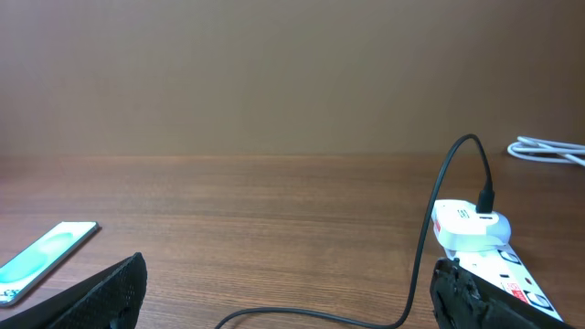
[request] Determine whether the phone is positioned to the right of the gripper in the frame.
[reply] No
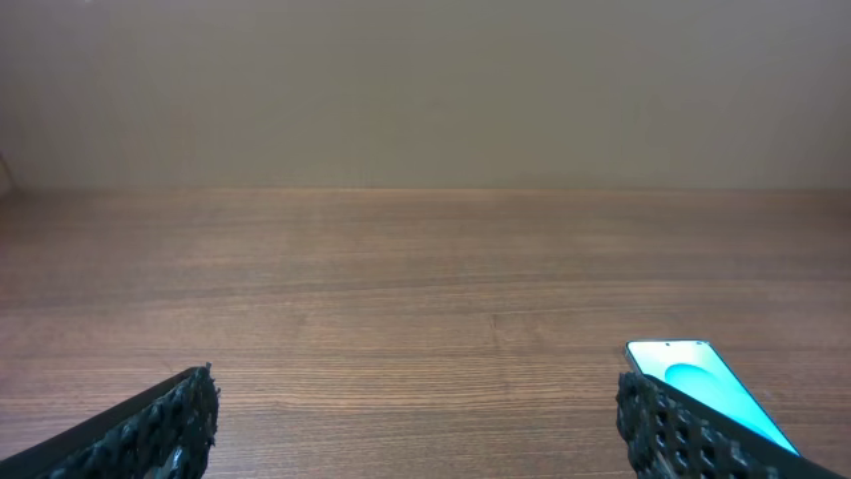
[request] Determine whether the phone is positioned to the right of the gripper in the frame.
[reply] Yes
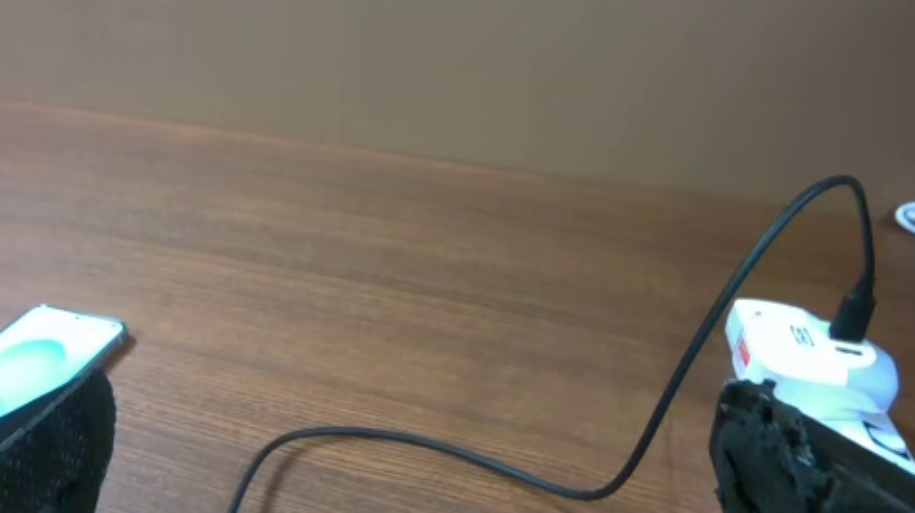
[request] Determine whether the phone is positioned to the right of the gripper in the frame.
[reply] No
